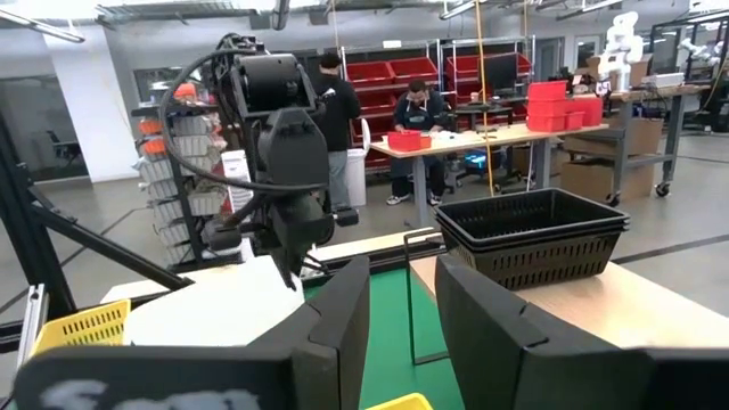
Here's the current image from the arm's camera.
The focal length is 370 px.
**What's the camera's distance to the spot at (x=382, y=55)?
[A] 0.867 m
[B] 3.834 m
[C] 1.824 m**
B

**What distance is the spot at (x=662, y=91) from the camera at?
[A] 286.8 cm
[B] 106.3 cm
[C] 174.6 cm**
A

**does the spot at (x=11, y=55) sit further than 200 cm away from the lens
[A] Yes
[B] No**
A

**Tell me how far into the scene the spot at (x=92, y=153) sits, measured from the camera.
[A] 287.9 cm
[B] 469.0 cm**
B

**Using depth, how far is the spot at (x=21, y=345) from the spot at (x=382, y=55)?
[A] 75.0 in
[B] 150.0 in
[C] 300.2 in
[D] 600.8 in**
B

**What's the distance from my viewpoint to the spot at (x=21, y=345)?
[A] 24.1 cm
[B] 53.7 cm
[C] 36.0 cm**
B

